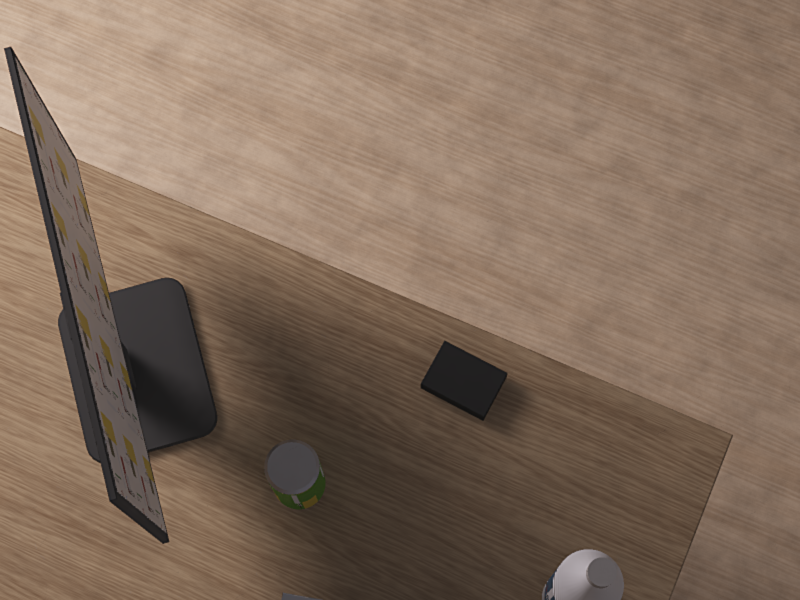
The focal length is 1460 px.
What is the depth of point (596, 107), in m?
2.68
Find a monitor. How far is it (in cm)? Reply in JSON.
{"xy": [95, 337], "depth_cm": 155.7}
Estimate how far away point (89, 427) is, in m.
1.86
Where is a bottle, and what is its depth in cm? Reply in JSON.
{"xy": [585, 578], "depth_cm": 154.0}
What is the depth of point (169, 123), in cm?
268.2
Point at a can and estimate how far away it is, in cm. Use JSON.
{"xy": [295, 474], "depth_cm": 172.7}
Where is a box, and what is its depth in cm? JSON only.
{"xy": [463, 380], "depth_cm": 185.7}
